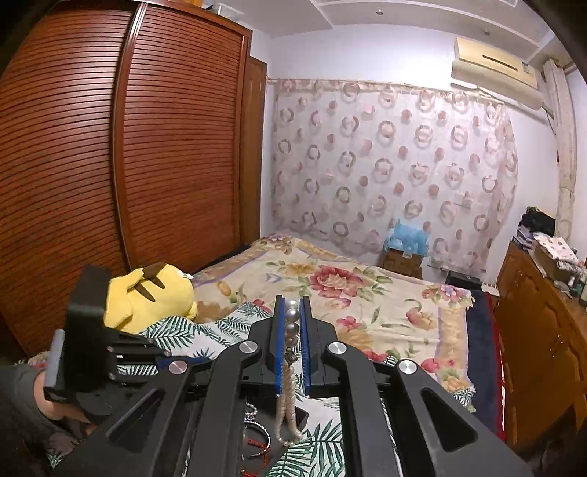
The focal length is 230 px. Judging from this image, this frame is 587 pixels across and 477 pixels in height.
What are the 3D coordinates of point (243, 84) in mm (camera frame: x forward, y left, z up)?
(1034, 281, 938)

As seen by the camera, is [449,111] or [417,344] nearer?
[417,344]

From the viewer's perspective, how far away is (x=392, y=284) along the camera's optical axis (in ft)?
3.678

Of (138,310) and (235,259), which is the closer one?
(138,310)

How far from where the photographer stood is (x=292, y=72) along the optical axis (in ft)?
5.745

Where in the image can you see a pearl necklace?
[291, 322]

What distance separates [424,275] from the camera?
1787mm

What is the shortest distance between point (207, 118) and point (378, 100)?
141.3cm

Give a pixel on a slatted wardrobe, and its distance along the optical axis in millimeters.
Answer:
(109,165), 621 millimeters

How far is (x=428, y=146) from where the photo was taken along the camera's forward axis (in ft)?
4.778

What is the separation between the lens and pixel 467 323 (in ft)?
2.629

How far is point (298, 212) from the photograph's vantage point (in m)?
2.248

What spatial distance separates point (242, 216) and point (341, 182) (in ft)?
3.272

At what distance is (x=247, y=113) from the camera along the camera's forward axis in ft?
3.804

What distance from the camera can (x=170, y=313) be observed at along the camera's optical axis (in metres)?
0.662

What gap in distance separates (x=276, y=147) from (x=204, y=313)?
71.57 inches

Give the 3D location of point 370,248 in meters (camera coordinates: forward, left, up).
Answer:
(2.006, -0.722, -0.008)

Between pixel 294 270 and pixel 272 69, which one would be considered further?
pixel 272 69

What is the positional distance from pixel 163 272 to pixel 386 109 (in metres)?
1.928
